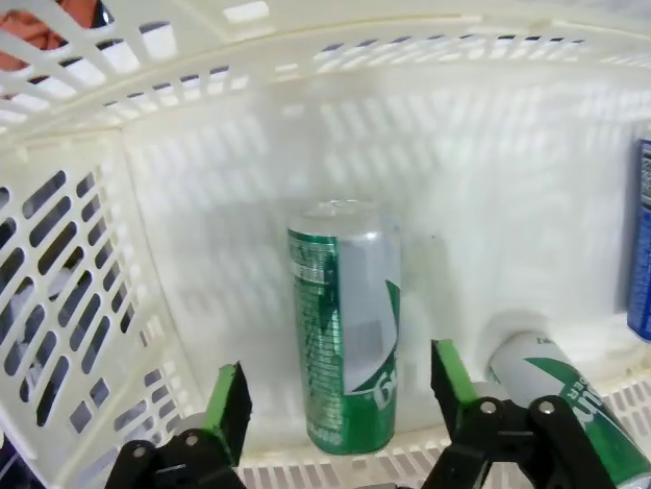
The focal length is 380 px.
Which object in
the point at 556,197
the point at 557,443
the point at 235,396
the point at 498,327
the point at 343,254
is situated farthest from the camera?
the point at 498,327

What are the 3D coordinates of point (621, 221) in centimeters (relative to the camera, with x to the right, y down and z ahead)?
(19.5, -1.6, 19.5)

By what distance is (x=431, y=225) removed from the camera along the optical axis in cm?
20.0

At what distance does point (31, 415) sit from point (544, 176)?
271mm

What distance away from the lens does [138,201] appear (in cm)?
19.7

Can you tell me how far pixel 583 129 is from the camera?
179 millimetres

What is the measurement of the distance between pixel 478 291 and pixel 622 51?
158mm

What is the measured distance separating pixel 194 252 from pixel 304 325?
85 mm

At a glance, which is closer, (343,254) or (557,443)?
(557,443)

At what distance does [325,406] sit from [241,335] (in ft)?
0.25

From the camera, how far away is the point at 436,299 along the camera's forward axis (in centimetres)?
21.3

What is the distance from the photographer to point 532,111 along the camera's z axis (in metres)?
0.18

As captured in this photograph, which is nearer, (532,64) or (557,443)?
(557,443)

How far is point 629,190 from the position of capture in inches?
7.40

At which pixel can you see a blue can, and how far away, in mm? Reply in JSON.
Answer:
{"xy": [649, 248], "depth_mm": 172}

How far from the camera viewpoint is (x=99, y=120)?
15.5 cm

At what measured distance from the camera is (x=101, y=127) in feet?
0.55

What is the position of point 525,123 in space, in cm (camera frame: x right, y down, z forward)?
(11.0, -6.7, 18.1)

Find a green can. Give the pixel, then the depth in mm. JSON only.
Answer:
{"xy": [343, 321], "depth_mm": 153}
